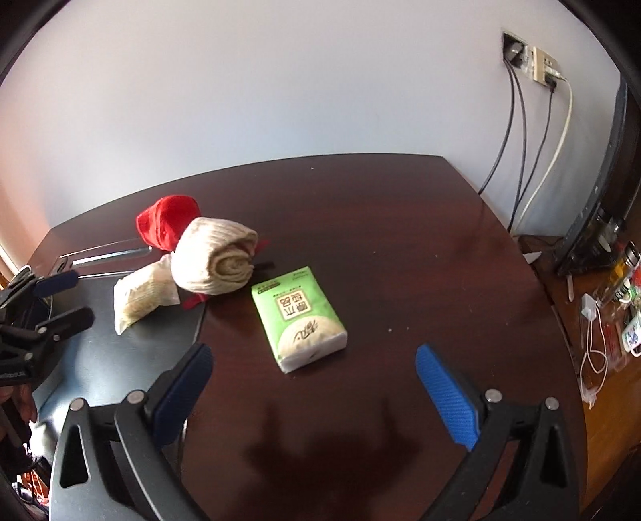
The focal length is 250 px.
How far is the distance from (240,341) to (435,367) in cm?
14.8

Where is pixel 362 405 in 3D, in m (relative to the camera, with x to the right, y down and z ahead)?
(0.033, 0.094, 0.148)

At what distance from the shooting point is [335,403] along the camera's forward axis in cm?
15.0

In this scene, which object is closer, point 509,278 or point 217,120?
point 509,278

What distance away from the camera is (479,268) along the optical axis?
209 mm

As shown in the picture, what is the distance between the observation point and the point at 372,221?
0.873ft

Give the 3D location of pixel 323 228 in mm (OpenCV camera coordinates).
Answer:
(10, -43, 265)

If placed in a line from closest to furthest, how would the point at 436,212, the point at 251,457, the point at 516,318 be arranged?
1. the point at 251,457
2. the point at 516,318
3. the point at 436,212

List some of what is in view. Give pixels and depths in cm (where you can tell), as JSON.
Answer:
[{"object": "green tissue pack", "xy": [300, 316]}, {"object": "sock", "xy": [216, 257], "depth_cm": 18.5}, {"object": "dark wooden table", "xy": [400, 239], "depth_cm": 24.3}]

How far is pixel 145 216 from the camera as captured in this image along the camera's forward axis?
0.775ft

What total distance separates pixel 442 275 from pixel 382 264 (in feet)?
0.194

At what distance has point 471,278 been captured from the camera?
0.203 meters

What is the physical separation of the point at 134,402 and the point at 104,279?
0.305 m

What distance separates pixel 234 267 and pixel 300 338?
8.5 centimetres

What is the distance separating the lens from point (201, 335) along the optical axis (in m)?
0.192

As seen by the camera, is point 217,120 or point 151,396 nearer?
point 151,396

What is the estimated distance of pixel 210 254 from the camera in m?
0.181

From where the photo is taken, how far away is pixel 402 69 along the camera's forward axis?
25.7cm
